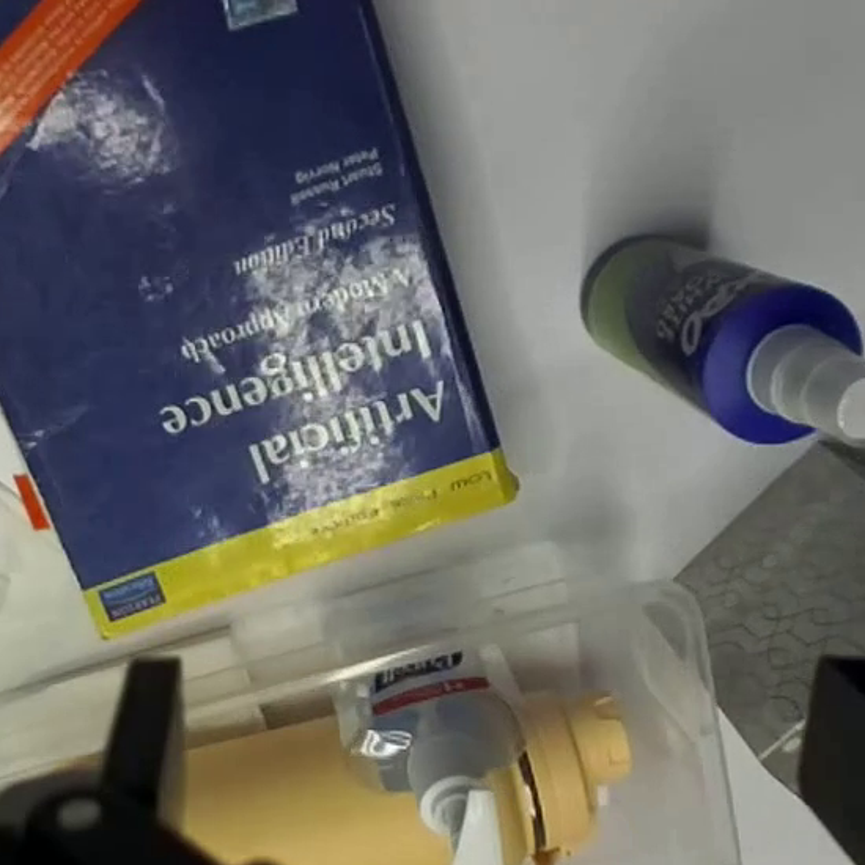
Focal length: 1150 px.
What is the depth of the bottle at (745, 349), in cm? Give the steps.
Actual span ≈ 4.8 cm
Endpoints: (720, 425), (770, 276)
Span in pixels = sqrt((770 - 720)^2 + (425 - 276)^2) = 157 px
Distance from the camera = focal length * actual span / span in pixels = 1150 * 4.8 / 157 = 35.2 cm
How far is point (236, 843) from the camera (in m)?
0.480
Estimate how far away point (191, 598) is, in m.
0.482
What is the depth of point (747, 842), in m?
0.603
